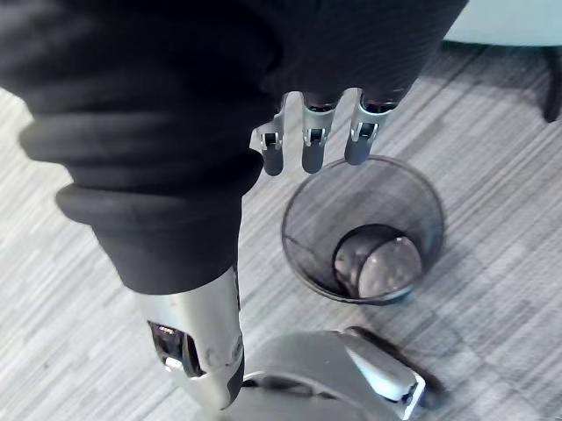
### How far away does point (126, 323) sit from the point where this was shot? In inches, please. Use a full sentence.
Point (126, 323) has a depth from the camera of 29.0 in.

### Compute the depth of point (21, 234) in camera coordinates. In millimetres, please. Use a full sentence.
Point (21, 234) sits 1203 mm from the camera.

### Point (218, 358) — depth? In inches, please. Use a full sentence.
Seen from the camera, point (218, 358) lies at a depth of 7.7 in.

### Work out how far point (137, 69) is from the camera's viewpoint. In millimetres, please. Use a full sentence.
In camera coordinates, point (137, 69) has a depth of 62 mm.

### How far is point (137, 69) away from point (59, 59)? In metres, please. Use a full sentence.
The segment joining point (137, 69) and point (59, 59) has a length of 0.042 m.

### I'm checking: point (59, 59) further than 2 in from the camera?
yes

